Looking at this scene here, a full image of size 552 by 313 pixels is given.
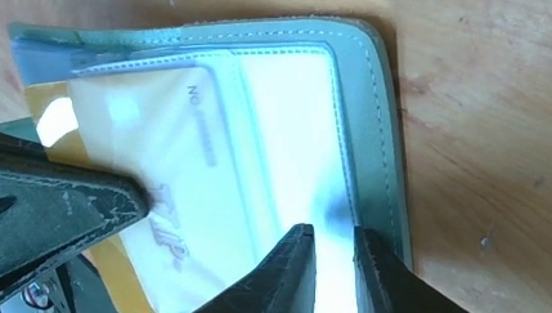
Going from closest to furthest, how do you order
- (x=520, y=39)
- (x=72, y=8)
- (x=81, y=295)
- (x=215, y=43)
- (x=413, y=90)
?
(x=520, y=39) < (x=413, y=90) < (x=215, y=43) < (x=72, y=8) < (x=81, y=295)

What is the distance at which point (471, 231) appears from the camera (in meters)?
0.122

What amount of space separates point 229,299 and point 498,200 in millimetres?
60

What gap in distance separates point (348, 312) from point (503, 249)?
0.184 feet

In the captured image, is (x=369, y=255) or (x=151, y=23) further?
(x=151, y=23)

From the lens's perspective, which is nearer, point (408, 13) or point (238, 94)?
point (408, 13)

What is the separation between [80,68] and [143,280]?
7.5 cm

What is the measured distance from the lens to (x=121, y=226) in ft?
0.563

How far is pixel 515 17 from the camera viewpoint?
95 millimetres

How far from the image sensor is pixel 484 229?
0.119 meters

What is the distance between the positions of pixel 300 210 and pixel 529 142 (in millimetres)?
66

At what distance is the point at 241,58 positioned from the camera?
0.139m

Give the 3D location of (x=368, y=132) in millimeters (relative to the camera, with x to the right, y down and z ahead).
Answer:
(22, -6, 127)

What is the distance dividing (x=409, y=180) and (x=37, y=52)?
0.121 metres

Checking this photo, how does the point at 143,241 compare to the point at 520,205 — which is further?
the point at 143,241

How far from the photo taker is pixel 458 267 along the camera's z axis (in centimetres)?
13.0

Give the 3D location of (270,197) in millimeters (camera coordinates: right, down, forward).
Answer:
(-1, 11, 154)

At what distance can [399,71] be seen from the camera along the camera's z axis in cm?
11.9

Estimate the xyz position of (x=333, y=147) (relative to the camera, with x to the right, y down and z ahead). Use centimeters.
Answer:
(1.4, -0.2, 13.4)

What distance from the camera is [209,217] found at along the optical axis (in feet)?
0.556

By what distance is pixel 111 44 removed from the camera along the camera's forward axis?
0.534ft

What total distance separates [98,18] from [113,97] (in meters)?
0.068

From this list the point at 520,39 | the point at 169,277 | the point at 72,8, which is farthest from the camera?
the point at 72,8
